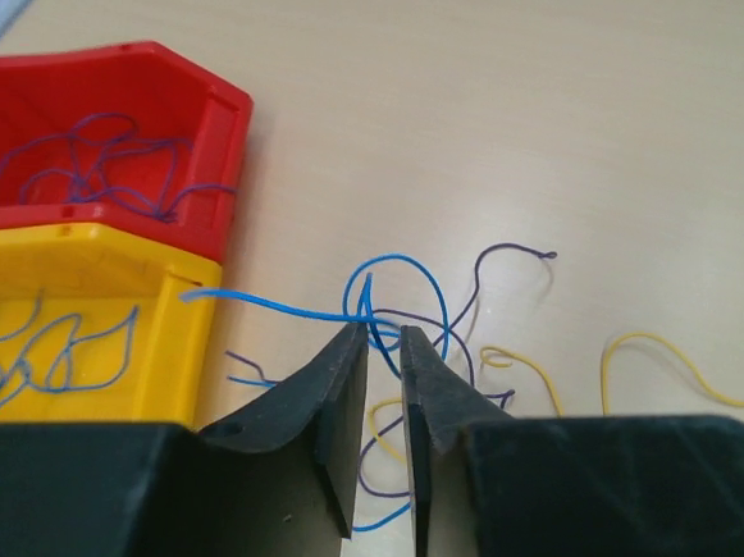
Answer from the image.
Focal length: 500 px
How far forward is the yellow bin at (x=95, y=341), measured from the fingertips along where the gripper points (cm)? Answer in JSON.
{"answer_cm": 8.0}
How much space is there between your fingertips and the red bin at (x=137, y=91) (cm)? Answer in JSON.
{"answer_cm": 26.6}
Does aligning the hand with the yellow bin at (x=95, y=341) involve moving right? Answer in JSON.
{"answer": false}
